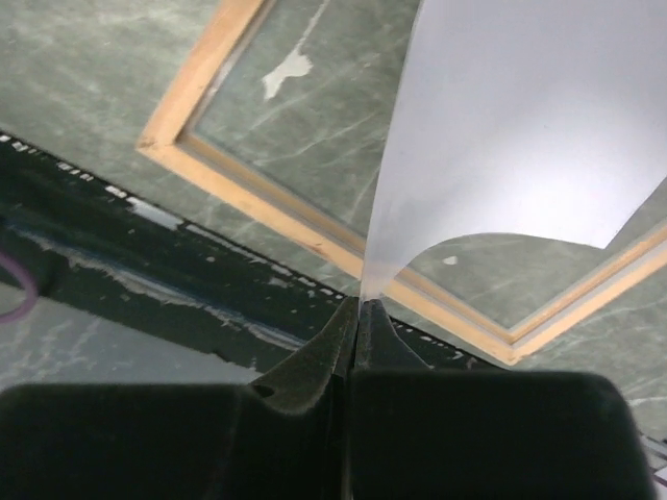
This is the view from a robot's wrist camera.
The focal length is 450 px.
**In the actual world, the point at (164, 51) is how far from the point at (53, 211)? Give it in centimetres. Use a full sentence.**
The actual distance between the point at (164, 51) and the point at (53, 211) is close to 13.7 cm.

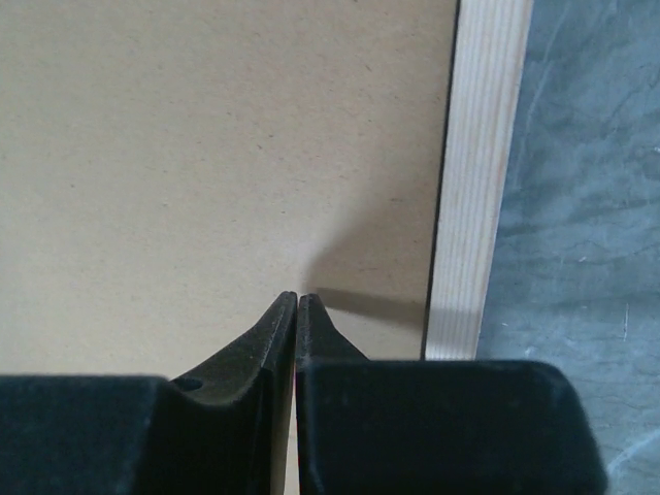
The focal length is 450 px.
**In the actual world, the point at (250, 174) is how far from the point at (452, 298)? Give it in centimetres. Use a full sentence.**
The actual distance between the point at (250, 174) and the point at (452, 298) is close to 8.0 cm.

